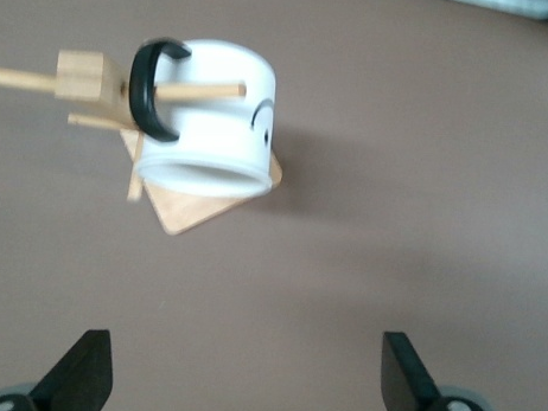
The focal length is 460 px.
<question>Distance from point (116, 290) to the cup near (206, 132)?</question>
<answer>37.4cm</answer>
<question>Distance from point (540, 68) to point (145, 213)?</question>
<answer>53.0cm</answer>
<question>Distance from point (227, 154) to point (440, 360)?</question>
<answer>42.9cm</answer>
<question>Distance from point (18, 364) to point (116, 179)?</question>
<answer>26.6cm</answer>
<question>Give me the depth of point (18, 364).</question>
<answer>59.1cm</answer>
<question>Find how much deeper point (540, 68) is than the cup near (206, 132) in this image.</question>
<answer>27.9cm</answer>
